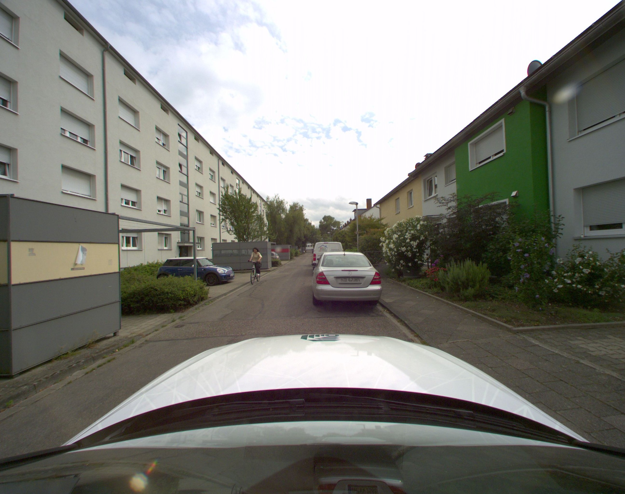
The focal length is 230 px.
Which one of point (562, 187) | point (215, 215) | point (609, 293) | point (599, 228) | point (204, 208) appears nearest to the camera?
point (609, 293)

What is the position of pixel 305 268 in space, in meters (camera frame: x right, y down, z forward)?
(-0.90, 1.79, 18.57)

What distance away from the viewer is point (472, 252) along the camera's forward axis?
23.9 ft

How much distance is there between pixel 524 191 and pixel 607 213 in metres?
1.83

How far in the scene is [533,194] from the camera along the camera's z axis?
270 inches

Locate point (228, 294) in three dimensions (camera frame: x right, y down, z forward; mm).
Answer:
(-3229, 1782, 8590)

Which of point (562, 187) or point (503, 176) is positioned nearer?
point (562, 187)

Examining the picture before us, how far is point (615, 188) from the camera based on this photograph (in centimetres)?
556

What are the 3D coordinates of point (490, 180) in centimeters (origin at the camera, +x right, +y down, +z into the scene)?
(630, -235, 849)

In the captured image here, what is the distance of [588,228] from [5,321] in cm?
1335

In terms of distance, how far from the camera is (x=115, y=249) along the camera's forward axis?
14.6 ft

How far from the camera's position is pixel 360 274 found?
18.2 ft

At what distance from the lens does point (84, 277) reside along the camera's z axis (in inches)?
150

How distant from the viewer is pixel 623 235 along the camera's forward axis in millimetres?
5238

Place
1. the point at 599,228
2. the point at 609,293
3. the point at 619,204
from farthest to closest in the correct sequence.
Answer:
the point at 599,228 > the point at 619,204 > the point at 609,293

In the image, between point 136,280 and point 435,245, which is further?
point 435,245

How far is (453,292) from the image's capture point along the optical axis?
625cm

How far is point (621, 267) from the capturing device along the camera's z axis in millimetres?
4379

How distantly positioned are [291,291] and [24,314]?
620 centimetres

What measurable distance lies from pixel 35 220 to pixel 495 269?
9.52m

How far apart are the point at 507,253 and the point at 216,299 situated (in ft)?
26.3

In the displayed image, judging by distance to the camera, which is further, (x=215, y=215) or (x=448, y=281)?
(x=215, y=215)

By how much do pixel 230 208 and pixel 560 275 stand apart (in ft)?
76.5
